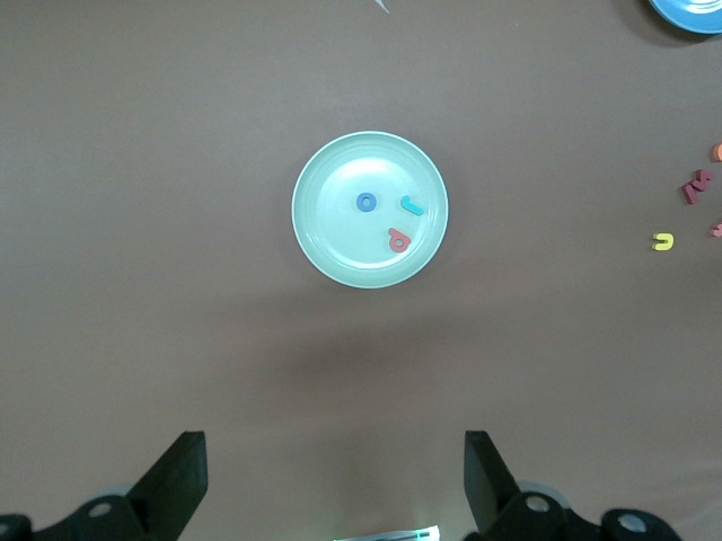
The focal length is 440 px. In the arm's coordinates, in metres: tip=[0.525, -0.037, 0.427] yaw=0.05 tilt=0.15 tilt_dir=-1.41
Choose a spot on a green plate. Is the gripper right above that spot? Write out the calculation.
Green plate: at (369, 207)
Going straight down, the gripper lands at: (351, 247)
Error right in the image ≈ 0.025 m
Error up in the image ≈ 0.051 m
Image right, in the arm's axes = (cos(yaw), sin(yaw)) = (cos(0.05), sin(0.05)) = (0.999, 0.050)
Image up, in the arm's axes = (-sin(yaw), cos(yaw)) = (-0.050, 0.999)
Move = error right * image right + error up * image up = 0.025 * (0.999, 0.050) + 0.051 * (-0.050, 0.999) = (0.022, 0.052) m
Target = tip + move = (0.525, -0.037) + (0.022, 0.052) = (0.547, 0.015) m
Distance to move = sqrt(0.022^2 + 0.052^2) = 0.056 m
Lined up (within 0.02 m)? 0.056 >= 0.02, so no
